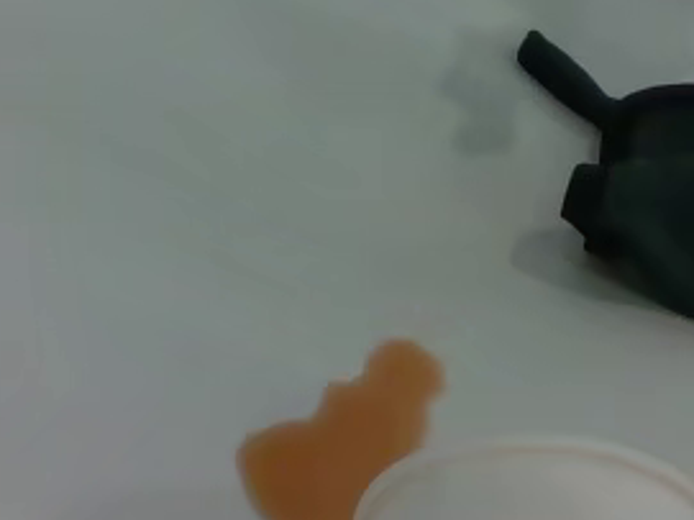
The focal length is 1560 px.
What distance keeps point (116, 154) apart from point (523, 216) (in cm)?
11.8

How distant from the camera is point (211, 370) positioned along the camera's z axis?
38.2 centimetres

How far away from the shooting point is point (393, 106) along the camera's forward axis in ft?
1.572

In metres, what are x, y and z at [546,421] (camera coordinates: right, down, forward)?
(0.050, 0.040, 0.391)

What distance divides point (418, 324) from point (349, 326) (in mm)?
19

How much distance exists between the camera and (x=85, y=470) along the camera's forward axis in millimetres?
352

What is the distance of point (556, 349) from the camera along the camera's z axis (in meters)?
0.412

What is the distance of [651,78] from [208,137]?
0.159 metres

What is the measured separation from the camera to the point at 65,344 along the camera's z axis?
0.379 m

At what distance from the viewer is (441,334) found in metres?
0.407

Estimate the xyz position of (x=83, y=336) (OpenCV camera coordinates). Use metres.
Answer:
(-0.065, 0.019, 0.382)

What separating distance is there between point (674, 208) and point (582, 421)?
2.74 inches

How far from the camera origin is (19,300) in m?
0.387

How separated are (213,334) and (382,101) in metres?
0.120

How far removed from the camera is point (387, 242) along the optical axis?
1.415 feet

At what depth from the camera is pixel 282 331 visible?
1.302ft

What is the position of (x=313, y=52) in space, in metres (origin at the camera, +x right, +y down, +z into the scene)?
(-0.011, -0.066, 0.492)

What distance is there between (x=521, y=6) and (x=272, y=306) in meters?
0.186
